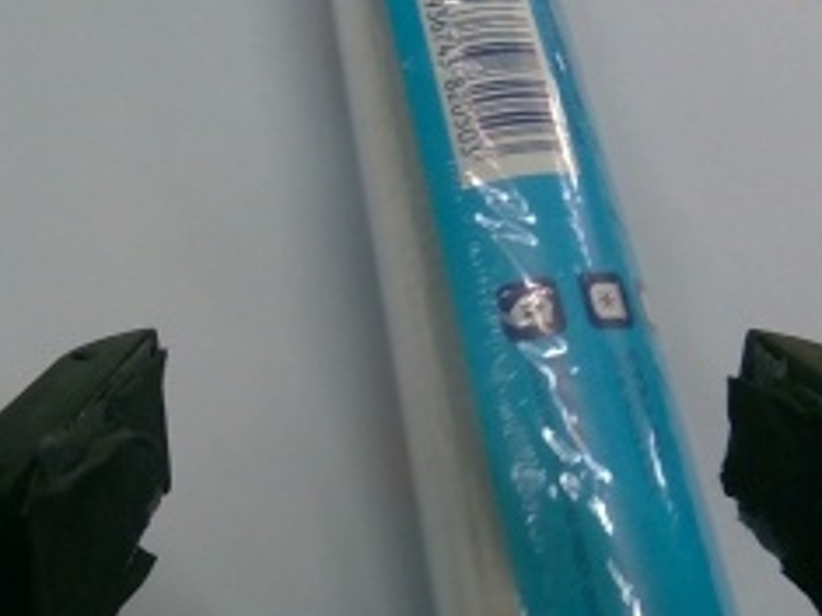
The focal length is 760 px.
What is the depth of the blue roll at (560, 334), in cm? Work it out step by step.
Actual span ≈ 3.7 cm
Edges: (465, 358), (641, 314)
Span in the image = √((641 - 465)² + (358 - 314)²) = 181 px
Depth = focal length × actual span / span in the image = 760 × 3.7 / 181 = 15.5 cm
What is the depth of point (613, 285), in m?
0.152
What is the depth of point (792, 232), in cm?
22.9
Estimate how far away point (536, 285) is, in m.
0.150
